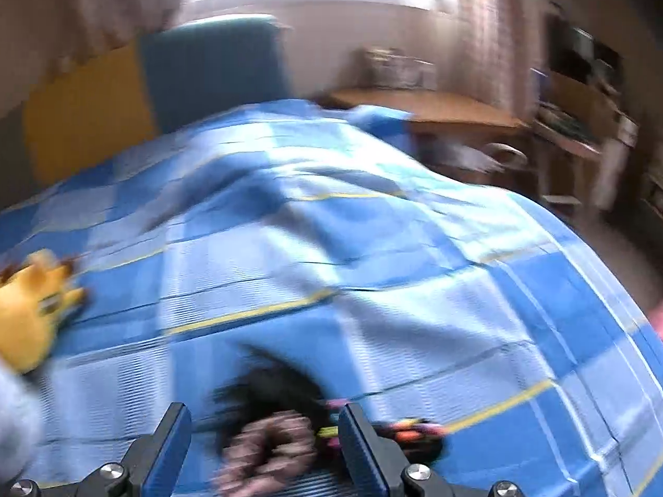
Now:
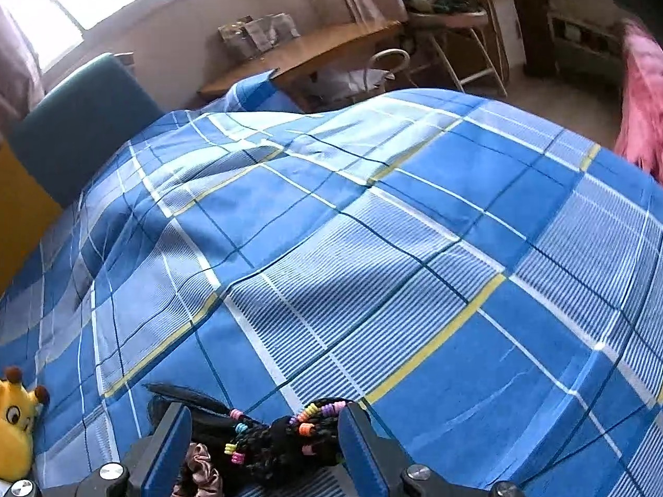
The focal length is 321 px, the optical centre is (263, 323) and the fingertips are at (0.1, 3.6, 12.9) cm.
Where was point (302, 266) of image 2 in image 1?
[411, 303]
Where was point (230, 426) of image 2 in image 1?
[326, 412]
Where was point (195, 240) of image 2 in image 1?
[314, 231]
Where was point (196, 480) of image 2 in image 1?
[286, 450]
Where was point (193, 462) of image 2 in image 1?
[283, 434]
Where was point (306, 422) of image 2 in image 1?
[407, 431]
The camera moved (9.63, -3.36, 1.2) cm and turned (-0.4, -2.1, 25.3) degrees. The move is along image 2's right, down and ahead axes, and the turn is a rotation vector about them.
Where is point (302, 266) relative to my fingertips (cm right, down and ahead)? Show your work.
Match in image 1: (411, 303)
Lens distortion: too large to triangulate
Estimated depth ~ 26.1 cm
Right of the camera = (x - centre x) * depth / focal length = (302 - 263) * 26.1 / 321 = 3.2 cm
Down from the camera = (y - centre y) * depth / focal length = (266 - 323) * 26.1 / 321 = -4.6 cm
Offset = (right, down, depth) - fingertips = (3.2, -4.6, 26.1) - (0.1, 3.6, 12.9) = (3.1, -8.2, 13.2) cm
Between the fingers? no
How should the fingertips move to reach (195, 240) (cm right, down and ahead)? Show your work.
Match in image 1: (314, 231)
Lens distortion: small
Without the rotation = (314, 231) rotated by (0.4, 2.1, -25.3) degrees = (281, 213)
Shift in x = 281 - 195 = 86 px
Pixels from centre = 281 - 263 = 18 px
Depth = (focal length * move right - pixels from centre * move ahead) / shift = (321 * 9.63 - 18 * 1.2) / 86 = (3091.23 - 21.6) / 86 = 3069.63 / 86 = 35.7 cm
Right of the camera ~ -7.9 cm
Down from the camera ~ -9.6 cm
Offset = (right, down, depth) - fingertips = (-7.9, -9.6, 35.7) - (0.1, 3.6, 12.9) = (-8.0, -13.2, 22.8) cm
Between the fingers? no
